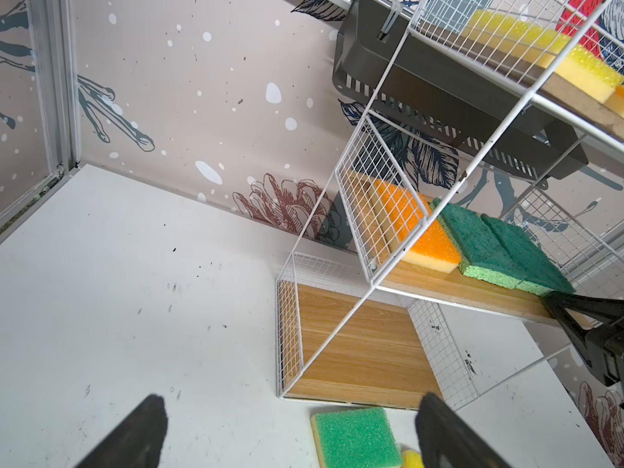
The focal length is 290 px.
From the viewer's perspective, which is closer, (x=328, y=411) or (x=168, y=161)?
(x=328, y=411)

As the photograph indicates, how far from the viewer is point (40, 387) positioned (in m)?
0.29

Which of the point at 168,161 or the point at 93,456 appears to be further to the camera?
the point at 168,161

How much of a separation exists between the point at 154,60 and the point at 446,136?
0.49 meters

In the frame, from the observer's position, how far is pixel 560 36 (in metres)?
0.21

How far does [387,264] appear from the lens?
0.856 feet

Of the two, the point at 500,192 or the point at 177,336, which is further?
the point at 500,192

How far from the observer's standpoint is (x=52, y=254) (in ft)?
1.30

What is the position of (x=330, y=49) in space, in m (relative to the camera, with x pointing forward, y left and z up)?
(0.507, -0.030, 0.292)

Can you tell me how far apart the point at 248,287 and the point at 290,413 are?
0.652 ft

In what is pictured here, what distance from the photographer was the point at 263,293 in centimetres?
51.7

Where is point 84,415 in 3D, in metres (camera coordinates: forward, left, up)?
(0.295, 0.246, -0.183)

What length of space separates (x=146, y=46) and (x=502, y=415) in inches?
34.57

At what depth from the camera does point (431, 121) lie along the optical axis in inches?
17.43

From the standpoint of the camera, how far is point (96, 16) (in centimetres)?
44.4

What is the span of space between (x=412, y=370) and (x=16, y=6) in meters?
0.80

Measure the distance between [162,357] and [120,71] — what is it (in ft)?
1.50

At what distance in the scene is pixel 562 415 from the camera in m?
0.65

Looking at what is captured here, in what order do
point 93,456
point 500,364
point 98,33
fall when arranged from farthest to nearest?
point 500,364 → point 98,33 → point 93,456

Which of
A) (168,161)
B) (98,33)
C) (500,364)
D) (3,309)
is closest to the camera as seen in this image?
(3,309)

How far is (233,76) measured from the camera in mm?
516

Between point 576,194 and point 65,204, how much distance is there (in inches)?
40.58

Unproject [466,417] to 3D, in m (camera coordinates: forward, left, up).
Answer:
(0.529, -0.265, -0.298)
